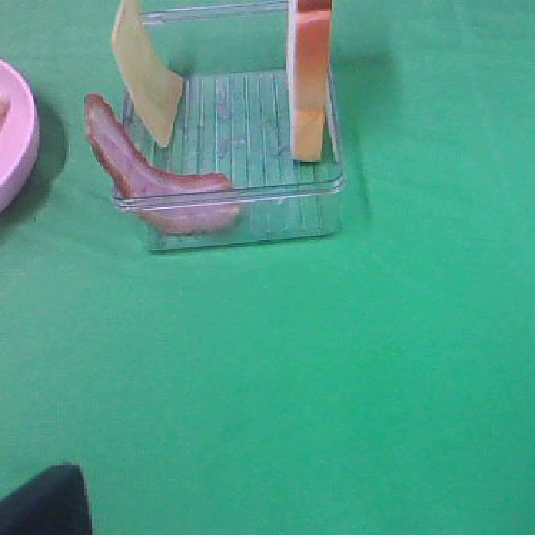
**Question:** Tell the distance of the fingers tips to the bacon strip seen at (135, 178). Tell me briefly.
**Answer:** Approximately 0.340 m.

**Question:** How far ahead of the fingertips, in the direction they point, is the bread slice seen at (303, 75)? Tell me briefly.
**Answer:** About 0.349 m, forward only.

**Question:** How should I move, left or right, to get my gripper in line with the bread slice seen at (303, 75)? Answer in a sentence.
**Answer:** For the bread slice seen at (303, 75), it's left.

